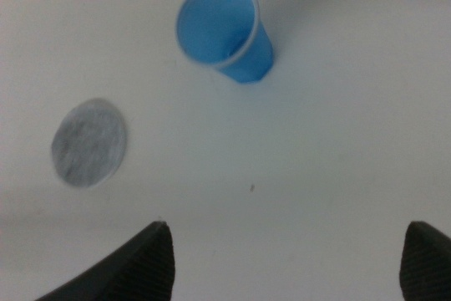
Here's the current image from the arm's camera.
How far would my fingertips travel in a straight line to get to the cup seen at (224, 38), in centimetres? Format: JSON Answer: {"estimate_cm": 27}
